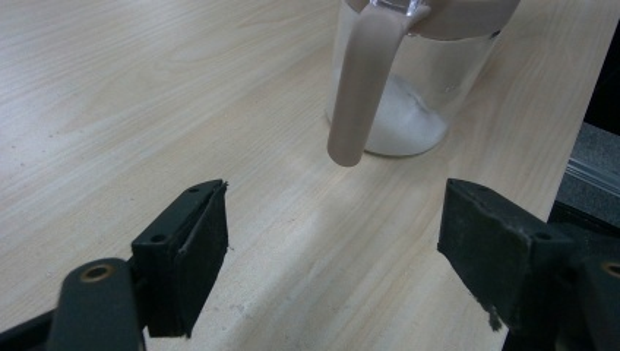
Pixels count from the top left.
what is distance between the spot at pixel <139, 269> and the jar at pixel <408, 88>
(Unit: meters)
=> 0.14 m
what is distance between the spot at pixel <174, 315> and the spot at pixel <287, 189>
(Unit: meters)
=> 0.11 m
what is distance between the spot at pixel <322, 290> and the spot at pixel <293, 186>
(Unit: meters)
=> 0.06 m
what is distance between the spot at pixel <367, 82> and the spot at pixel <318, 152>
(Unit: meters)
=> 0.08 m
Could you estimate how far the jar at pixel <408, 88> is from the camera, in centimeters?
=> 15 cm
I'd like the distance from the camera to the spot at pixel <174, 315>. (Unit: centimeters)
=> 7 cm
